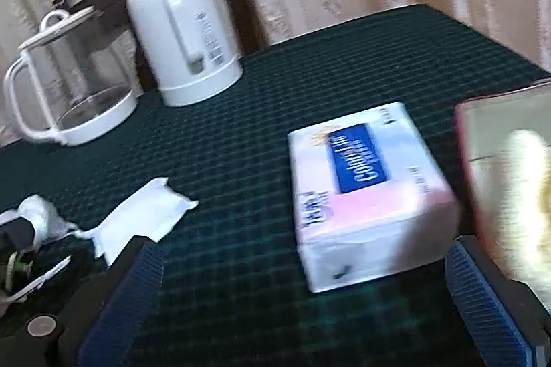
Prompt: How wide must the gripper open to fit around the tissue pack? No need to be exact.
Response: About 90mm

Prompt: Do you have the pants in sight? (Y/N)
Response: N

